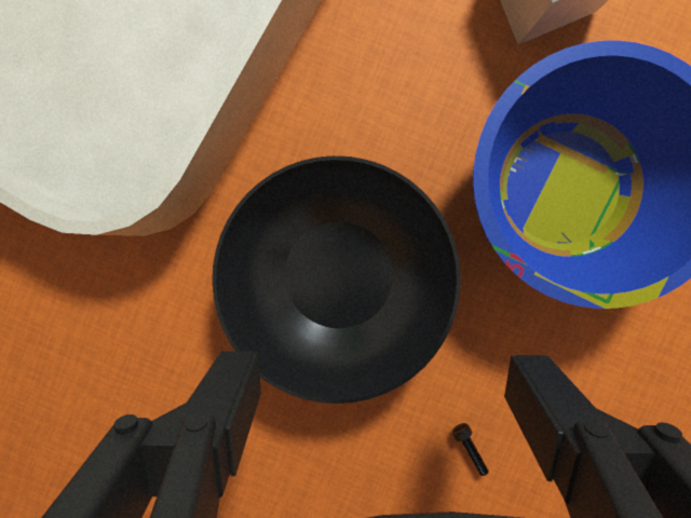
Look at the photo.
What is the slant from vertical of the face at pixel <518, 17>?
about 0°
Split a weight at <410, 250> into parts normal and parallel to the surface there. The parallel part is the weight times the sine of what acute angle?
about 39°
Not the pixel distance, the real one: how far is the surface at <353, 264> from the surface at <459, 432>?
about 8 cm
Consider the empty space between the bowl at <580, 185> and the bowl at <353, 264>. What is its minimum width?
about 1 cm
